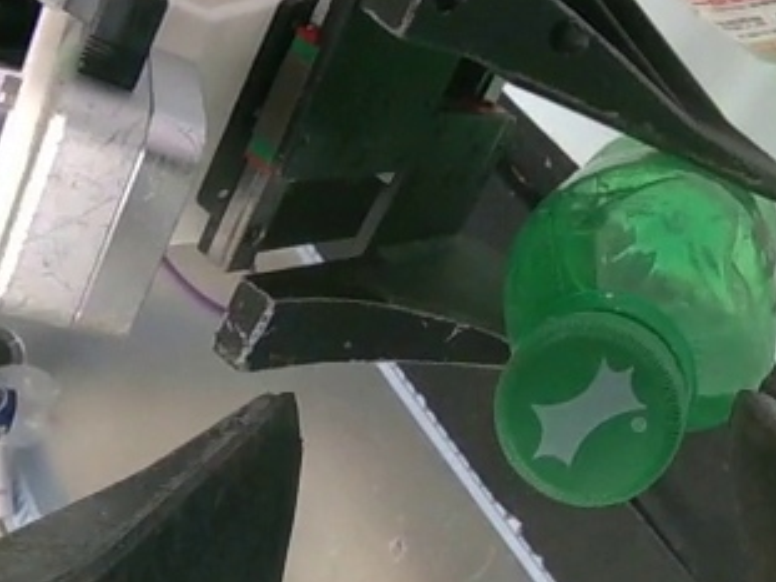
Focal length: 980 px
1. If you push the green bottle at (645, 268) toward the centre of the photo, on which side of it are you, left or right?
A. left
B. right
B
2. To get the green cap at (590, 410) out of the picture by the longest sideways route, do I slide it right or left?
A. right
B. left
B
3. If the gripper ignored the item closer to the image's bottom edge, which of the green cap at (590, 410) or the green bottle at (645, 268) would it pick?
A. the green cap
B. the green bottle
B
